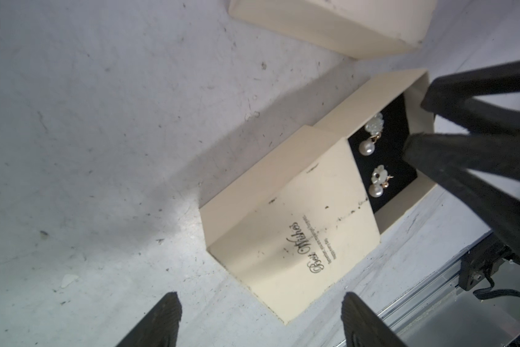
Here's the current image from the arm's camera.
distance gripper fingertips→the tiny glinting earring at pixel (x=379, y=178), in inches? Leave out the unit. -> 3.9
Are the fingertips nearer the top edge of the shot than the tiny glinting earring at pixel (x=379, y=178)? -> no
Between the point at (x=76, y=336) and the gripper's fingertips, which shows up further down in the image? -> the point at (x=76, y=336)
